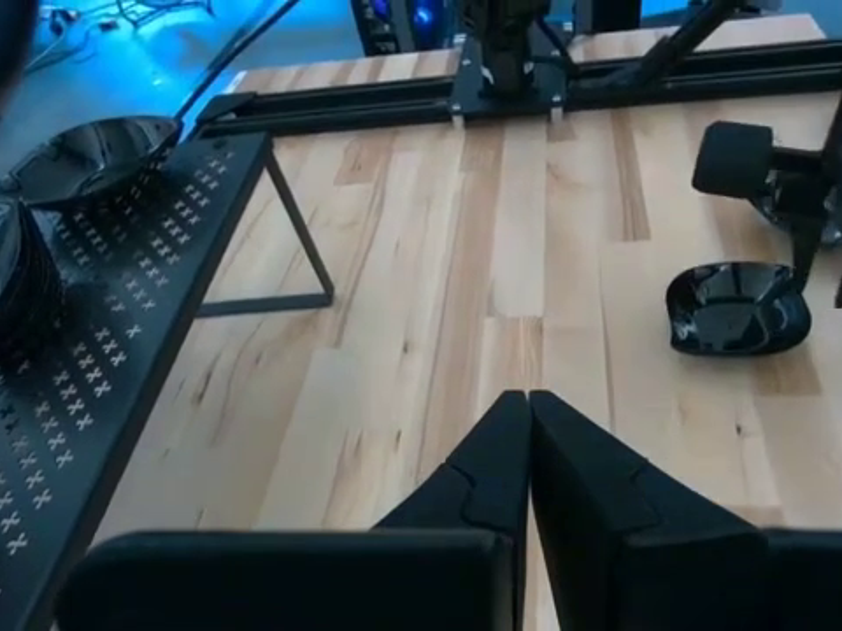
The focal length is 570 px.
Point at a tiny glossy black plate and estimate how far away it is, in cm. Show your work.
Position in the image: (741, 316)
Endpoints: (669, 310), (807, 310)
Span in the image = 807 − 669 = 138 px
Real span ≈ 8.8 cm
Distance = focal length × real span / span in the image = 570 × 8.8 / 138 = 36.3 cm
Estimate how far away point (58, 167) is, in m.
0.327
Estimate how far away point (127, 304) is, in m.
0.270
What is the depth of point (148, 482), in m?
0.382
